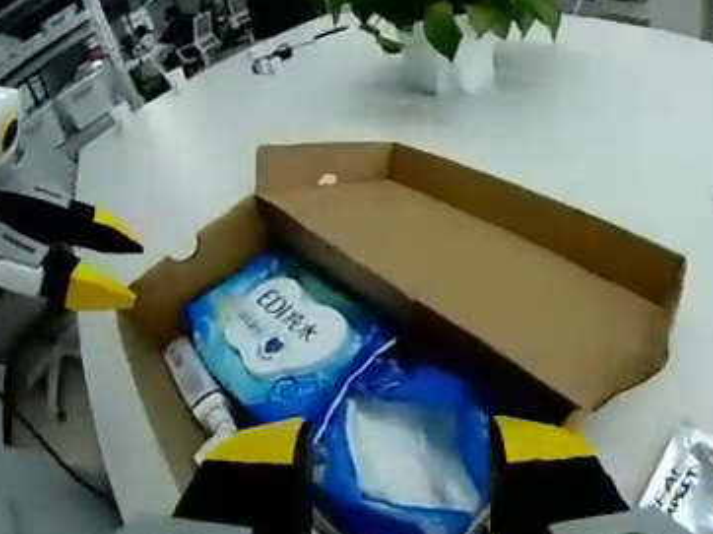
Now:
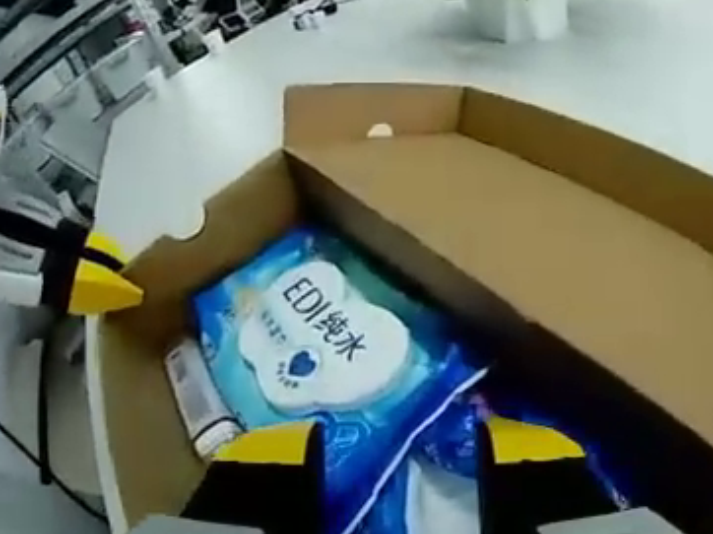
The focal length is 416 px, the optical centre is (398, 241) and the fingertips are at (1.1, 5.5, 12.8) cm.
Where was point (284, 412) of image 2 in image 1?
[261, 379]
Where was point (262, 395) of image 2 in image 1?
[245, 368]
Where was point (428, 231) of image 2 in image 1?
[362, 255]
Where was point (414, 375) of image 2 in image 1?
[352, 348]
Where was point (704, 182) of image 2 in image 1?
[572, 214]
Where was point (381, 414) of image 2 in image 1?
[329, 374]
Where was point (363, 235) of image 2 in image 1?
[314, 257]
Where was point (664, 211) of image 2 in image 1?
[543, 237]
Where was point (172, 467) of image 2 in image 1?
[173, 428]
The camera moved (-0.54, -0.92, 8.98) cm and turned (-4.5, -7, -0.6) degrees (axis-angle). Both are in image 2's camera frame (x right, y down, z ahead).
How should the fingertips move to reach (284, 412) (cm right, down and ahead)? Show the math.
In image 1: (261, 379)
Lens distortion: large, but it mostly cancels out here
Corrected for the turn = (261, 379) rotated by (4.5, 7, 0.6) degrees = (317, 339)
Parallax in y = 339 - 412 = -73 px
Pixels from centre = 339 - 241 = 98 px
Depth = (focal length × move down - pixels from centre × move ahead) / parallax = (416 × (-0.92) - 98 × 8.98) / (-73) = (-382.72 - 880.04) / (-73) = -1262.76 / (-73) = 17.3 cm
Right of the camera ≈ -5.2 cm
Down from the camera ≈ 7.8 cm
From the fingertips = (right, down, depth) - fingertips = (-5.2, 7.8, 17.3) - (1.1, 5.5, 12.8) = (-6.3, 2.3, 4.5) cm
Would closing now pinch that exact spot? no
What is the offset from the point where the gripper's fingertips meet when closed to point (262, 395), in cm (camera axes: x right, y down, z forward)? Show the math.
In image 1: (245, 368)
Lens distortion: large, but it mostly cancels out here
Corrected for the turn = (245, 368) rotated by (4.5, 7, 0.6) degrees = (302, 328)
Parallax in y = 328 - 395 = -67 px
Pixels from centre = 328 - 241 = 87 px
Depth = (focal length × move down - pixels from centre × move ahead) / parallax = (416 × (-0.92) - 87 × 8.98) / (-67) = (-382.72 - 781.26) / (-67) = -1163.98 / (-67) = 17.4 cm
Right of the camera ≈ -6.2 cm
Down from the camera ≈ 7.0 cm
From the fingertips = (right, down, depth) - fingertips = (-6.2, 7.0, 17.4) - (1.1, 5.5, 12.8) = (-7.3, 1.5, 4.6) cm
Would closing now pinch that exact spot? no
